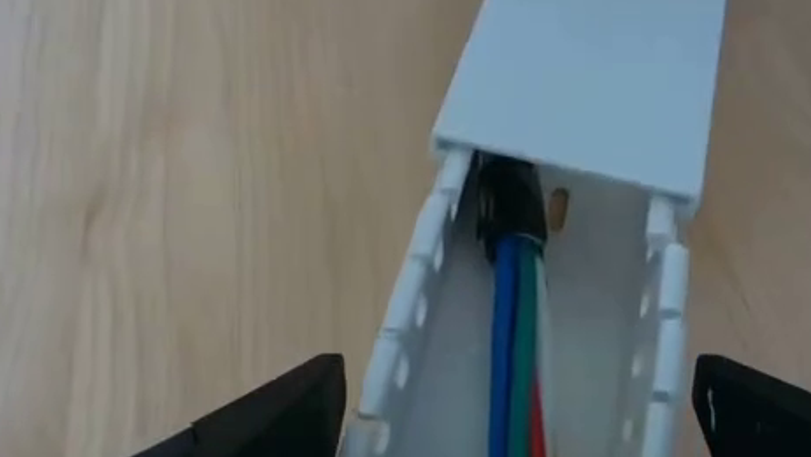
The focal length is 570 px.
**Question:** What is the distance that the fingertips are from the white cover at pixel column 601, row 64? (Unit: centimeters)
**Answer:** 6.9

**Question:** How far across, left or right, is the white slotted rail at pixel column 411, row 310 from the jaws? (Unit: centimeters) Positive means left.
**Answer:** 2.2

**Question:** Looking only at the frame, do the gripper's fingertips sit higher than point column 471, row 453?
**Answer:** yes

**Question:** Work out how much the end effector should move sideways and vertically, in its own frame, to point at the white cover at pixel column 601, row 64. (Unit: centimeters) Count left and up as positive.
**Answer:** (-1.7, 5.7)

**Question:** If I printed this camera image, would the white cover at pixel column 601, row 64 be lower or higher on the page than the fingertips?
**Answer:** higher

